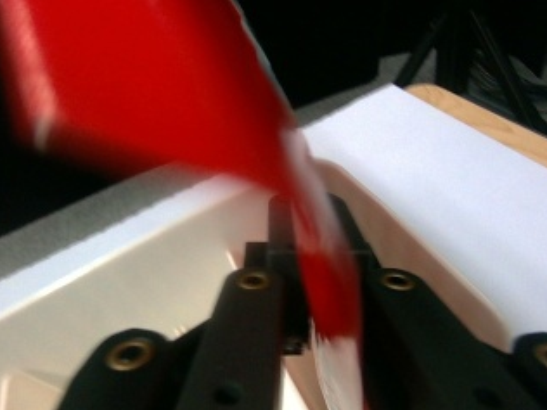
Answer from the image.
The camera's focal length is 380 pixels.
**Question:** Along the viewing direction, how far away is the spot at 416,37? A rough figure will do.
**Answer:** 51 inches.

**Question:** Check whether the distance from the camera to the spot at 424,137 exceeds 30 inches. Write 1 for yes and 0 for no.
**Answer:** 0

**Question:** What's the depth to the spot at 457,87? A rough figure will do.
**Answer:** 51 inches.

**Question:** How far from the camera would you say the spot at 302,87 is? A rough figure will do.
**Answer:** 49 inches.

